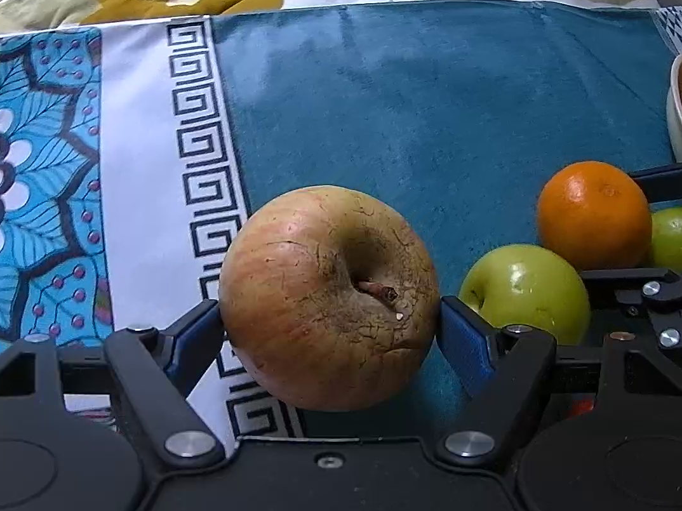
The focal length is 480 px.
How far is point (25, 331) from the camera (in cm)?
16.1
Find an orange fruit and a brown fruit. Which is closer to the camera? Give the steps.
Orange fruit: at (594, 216), depth ≈ 18.5 cm
Brown fruit: at (329, 297), depth ≈ 12.2 cm
Depths: 12.2 < 18.5
Answer: brown fruit
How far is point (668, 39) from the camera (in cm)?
34.9
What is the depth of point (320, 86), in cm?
24.5
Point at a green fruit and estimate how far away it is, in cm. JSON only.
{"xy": [520, 282], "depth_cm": 15.6}
